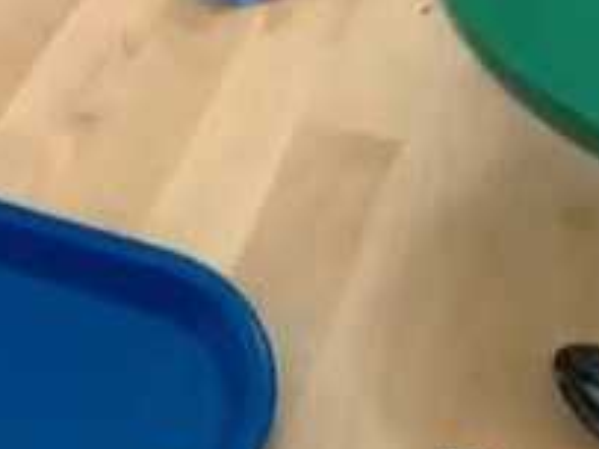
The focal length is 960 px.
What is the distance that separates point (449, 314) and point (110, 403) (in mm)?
145

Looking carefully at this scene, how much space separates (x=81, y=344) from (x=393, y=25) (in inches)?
9.27

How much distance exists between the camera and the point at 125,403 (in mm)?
373

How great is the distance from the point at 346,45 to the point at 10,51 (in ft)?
0.56

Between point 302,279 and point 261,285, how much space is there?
0.02 m

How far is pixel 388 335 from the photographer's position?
0.40 m

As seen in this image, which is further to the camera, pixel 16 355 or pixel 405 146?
pixel 405 146

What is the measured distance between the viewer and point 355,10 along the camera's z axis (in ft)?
1.69

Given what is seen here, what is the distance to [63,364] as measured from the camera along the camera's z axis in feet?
1.26

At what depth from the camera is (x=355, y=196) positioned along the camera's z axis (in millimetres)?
441

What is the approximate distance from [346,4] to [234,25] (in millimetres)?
60

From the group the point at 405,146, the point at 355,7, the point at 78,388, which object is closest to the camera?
the point at 78,388

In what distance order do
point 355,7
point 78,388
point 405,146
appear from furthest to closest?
point 355,7 → point 405,146 → point 78,388

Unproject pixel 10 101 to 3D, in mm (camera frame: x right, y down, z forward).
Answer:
(-145, -60, 476)

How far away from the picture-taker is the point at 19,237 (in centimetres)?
40.2

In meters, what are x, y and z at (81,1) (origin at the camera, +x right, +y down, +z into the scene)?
(-0.118, -0.118, 0.520)

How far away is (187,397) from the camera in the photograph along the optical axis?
0.38m

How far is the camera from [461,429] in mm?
371

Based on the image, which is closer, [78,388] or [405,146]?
[78,388]

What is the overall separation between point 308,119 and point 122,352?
0.15 meters

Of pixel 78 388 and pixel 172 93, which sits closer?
pixel 78 388

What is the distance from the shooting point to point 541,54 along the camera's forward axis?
0.33m

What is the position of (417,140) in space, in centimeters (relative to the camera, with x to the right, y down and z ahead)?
(5.4, -3.8, 46.1)
